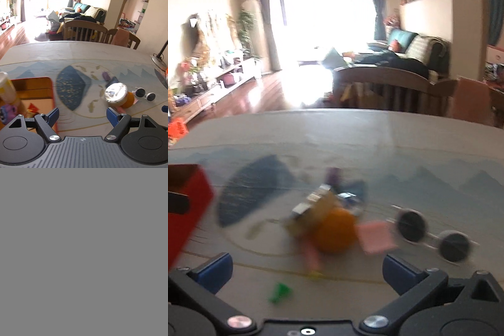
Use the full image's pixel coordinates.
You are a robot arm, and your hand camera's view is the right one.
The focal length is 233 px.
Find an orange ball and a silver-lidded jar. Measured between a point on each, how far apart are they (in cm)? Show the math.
Orange ball: at (335, 235), depth: about 24.9 cm
Silver-lidded jar: at (314, 207), depth: about 25.2 cm
Difference across the image: about 3.9 cm
Depth difference = 25.2 - 24.9 = 0.3 cm
Total distance = sqrt(difference across the image^2 + depth difference^2) = sqrt(3.9^2 + 0.3^2) = 3.9 cm
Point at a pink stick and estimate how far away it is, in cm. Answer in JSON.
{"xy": [312, 258], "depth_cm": 26.2}
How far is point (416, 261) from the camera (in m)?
0.255
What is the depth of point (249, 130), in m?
0.563
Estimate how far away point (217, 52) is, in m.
2.991
